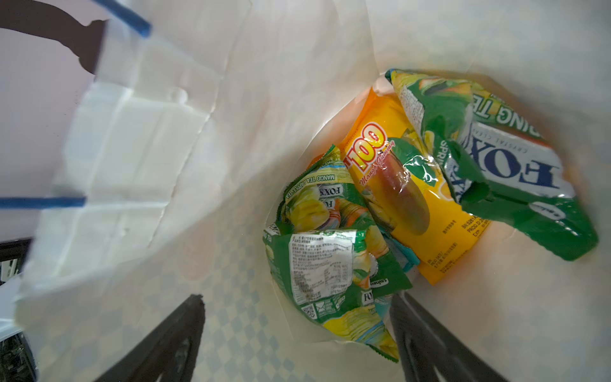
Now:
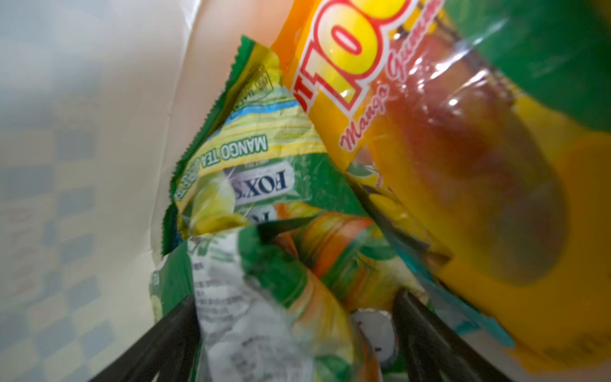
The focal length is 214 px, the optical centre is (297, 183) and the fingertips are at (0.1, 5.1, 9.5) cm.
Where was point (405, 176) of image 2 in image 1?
[381, 196]
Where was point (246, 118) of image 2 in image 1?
[327, 168]
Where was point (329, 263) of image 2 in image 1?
[351, 222]
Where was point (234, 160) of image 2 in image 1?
[321, 181]
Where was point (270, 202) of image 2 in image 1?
[333, 197]
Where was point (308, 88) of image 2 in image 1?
[348, 162]
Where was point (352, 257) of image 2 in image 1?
[360, 221]
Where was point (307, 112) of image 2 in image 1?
[348, 169]
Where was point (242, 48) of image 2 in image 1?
[331, 147]
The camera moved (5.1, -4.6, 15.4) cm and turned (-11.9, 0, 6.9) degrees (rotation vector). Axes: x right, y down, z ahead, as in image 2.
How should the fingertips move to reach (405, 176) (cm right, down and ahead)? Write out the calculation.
In image 1: (381, 196)
Lens distortion: small, but non-square pixels can throw off triangulation
Estimated depth ≈ 8.2 cm
Right of the camera = (x - centre x) · depth / focal length = (405 - 297) · 8.2 / 214 = 4.1 cm
Down from the camera = (y - centre y) · depth / focal length = (176 - 183) · 8.2 / 214 = -0.3 cm
Offset = (right, down, depth) - fingertips = (4.1, -0.3, 8.2) - (0.1, 5.1, 9.5) = (4.0, -5.4, -1.3) cm
Between the fingers? no
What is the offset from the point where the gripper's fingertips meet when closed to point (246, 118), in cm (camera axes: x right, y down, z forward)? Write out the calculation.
In image 1: (327, 168)
Lens distortion: small
Without the rotation = (327, 168) rotated by (11.9, 0, -6.9) degrees = (323, 118)
Shift in x = 323 - 246 = 77 px
Pixels from centre = 323 - 297 = 26 px
Depth = (focal length · move right - pixels from centre · move ahead) / shift = (214 · 5.1 - 26 · 15.4) / 77 = (1091.4 - 400.4) / 77 = 691 / 77 = 9.0 cm
Right of the camera ≈ -2.2 cm
Down from the camera ≈ -2.5 cm
Offset = (right, down, depth) - fingertips = (-2.2, -2.5, 9.0) - (0.1, 5.1, 9.5) = (-2.3, -7.6, -0.5) cm
Between the fingers? no
